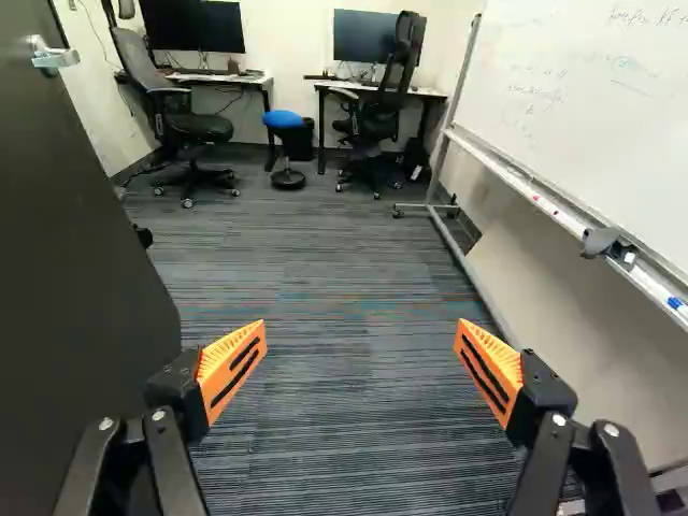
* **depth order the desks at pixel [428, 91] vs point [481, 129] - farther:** The desks at pixel [428, 91].
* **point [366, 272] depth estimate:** 1.5 m.
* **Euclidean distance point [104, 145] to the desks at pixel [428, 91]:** 2.8 m.
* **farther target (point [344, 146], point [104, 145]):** Point [344, 146].
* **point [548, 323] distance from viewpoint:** 1.0 m.
